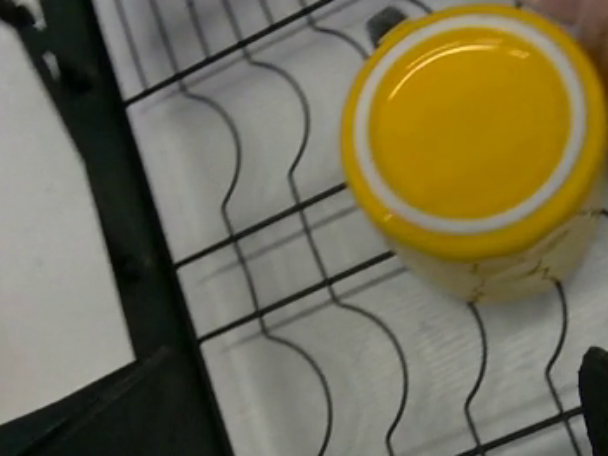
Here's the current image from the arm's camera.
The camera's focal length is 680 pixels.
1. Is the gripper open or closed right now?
It looks open.
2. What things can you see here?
I can see a yellow mug turned upside down, a black wire rack, a pale surface beneath it and some dark gripper parts at the edges.
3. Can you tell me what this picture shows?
It shows an upside-down yellow mug resting on a black wire rack, seen from close above.
4. How far in the gripper's pointing direction does the upturned yellow mug at column 473, row 143 lie beyond the fingertips?
Looks like 78 millimetres.
5. Which side would I find the upturned yellow mug at column 473, row 143 on relative to my fingers, left or right?
Right, as far as I can tell.
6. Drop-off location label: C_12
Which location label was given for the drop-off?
The drop-off location label is C_12.
